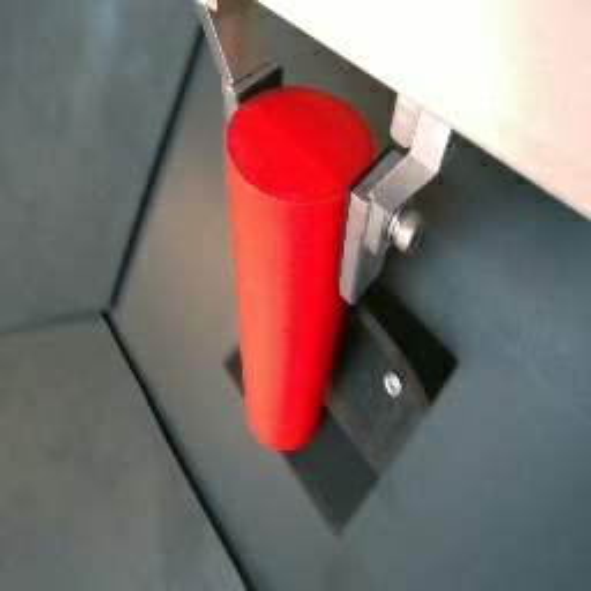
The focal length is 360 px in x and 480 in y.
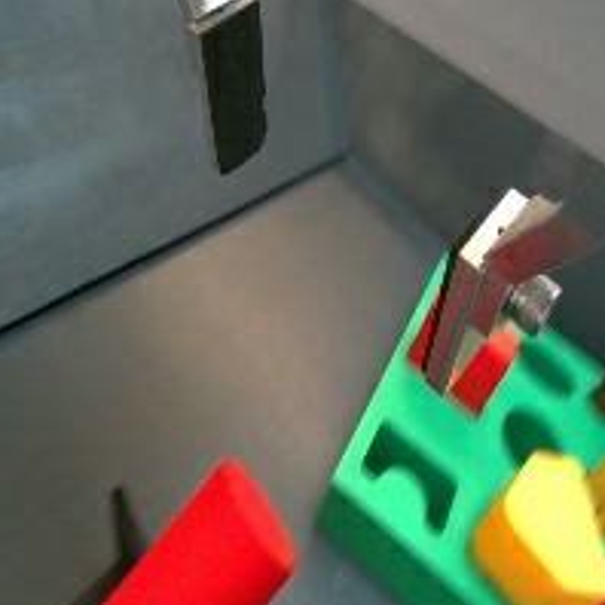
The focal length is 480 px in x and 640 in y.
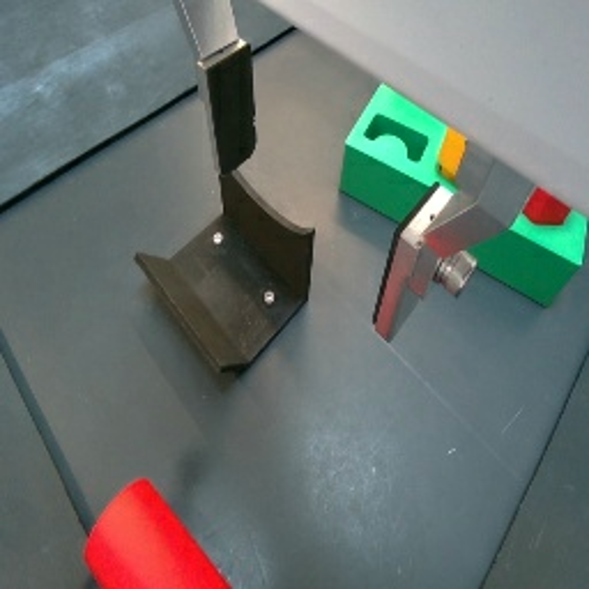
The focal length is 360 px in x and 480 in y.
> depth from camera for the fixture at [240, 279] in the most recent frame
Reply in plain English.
The depth is 346 mm.
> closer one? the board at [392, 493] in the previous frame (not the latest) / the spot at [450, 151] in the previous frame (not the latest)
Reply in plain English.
the board at [392, 493] in the previous frame (not the latest)
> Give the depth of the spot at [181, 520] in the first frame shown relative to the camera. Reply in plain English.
326 mm from the camera.
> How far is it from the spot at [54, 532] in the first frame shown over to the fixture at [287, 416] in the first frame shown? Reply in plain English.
Around 275 mm, point to point.
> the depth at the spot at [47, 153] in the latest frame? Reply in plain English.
Close to 401 mm.
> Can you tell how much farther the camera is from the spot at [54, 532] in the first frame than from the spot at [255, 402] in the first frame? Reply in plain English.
Roughly 127 mm farther from the camera.
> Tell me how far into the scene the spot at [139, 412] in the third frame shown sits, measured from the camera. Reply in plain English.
That's 294 mm.
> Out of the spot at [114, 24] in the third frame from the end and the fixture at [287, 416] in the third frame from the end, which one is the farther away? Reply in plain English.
The spot at [114, 24] in the third frame from the end is the more distant one.
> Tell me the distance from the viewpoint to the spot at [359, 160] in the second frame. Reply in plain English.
I'd say 602 mm.
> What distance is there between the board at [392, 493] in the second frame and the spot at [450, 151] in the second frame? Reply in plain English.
Roughly 327 mm in a straight line.
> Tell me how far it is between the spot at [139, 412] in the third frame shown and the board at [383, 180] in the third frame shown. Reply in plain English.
Close to 285 mm.
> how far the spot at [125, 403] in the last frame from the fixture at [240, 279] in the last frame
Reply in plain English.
Roughly 129 mm.
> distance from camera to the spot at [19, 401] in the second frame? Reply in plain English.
335 mm, roughly.
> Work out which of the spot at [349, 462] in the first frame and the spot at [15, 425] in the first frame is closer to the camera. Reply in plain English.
The spot at [349, 462] in the first frame.
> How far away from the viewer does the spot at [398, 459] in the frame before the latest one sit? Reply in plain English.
Close to 350 mm.
